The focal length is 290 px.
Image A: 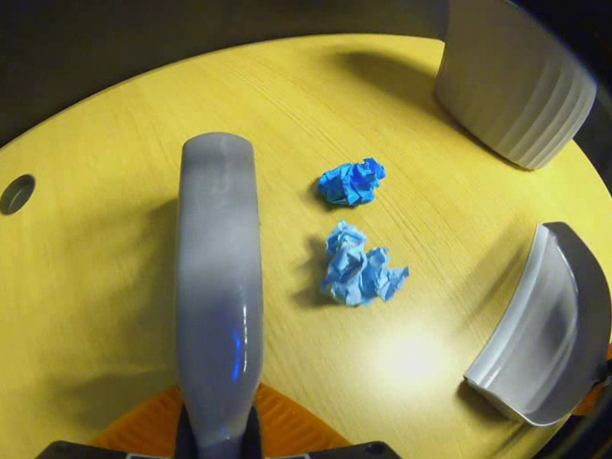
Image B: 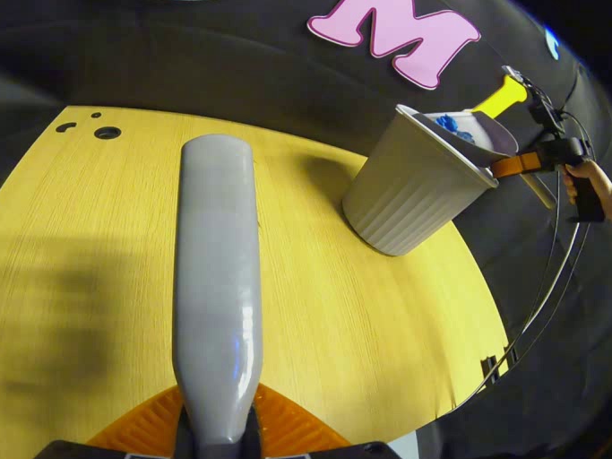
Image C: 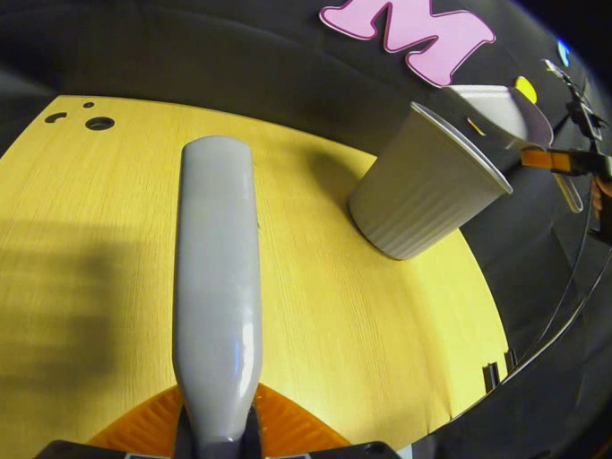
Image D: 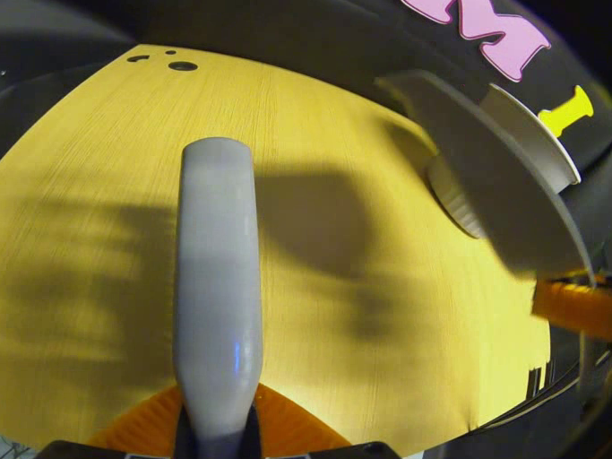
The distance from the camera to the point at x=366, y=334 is 24.8 cm.
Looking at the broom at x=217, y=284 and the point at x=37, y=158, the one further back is the point at x=37, y=158.
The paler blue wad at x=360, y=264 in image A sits 15.5 cm from the camera.
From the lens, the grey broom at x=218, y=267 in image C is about 10.4 cm away.
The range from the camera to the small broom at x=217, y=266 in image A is 10.2 cm.
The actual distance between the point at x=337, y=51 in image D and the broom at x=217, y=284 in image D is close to 57.4 cm.
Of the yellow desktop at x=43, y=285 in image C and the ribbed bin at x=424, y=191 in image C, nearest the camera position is the yellow desktop.
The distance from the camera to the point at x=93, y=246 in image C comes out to 24.3 cm.
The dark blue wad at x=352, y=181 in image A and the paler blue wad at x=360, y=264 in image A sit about 6.7 cm from each other.
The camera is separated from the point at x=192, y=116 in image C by 48.7 cm.
